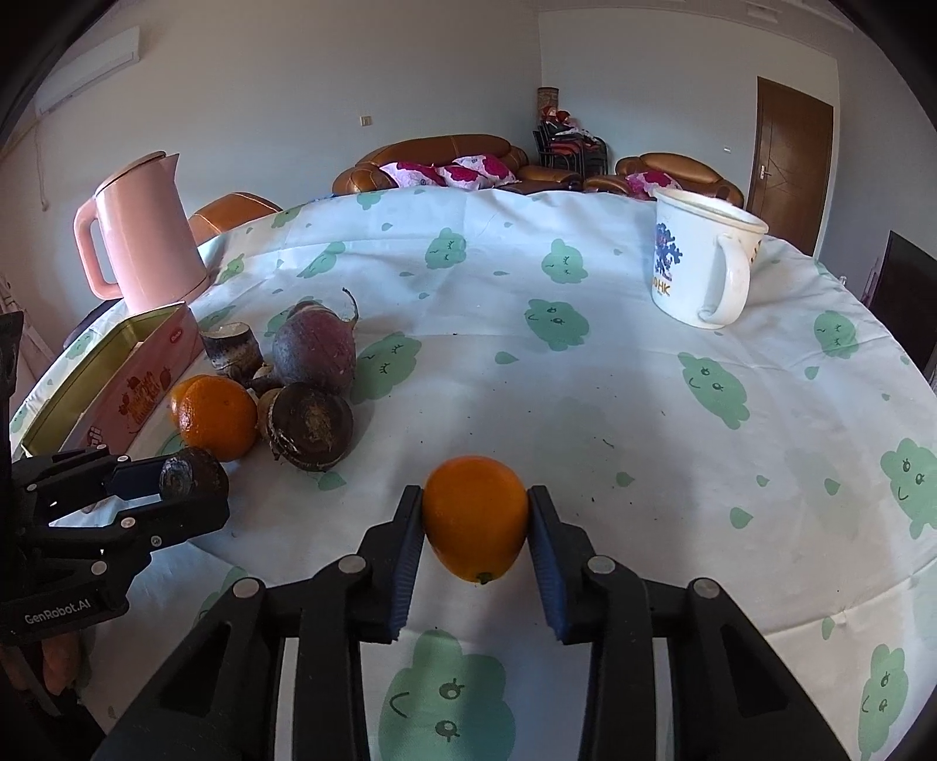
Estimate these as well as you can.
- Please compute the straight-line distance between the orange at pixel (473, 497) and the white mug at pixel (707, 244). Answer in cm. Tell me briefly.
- approx 23.2 centimeters
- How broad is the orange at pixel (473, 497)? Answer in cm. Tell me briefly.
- 3.1 centimeters, roughly.
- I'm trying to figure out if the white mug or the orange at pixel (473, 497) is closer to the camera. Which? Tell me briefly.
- The orange is closest.
